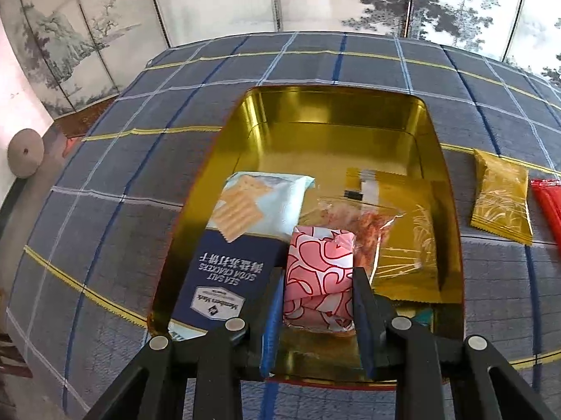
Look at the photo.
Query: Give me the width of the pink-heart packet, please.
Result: 29 mm
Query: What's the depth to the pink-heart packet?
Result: 110 mm
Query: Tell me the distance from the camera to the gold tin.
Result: 249 mm
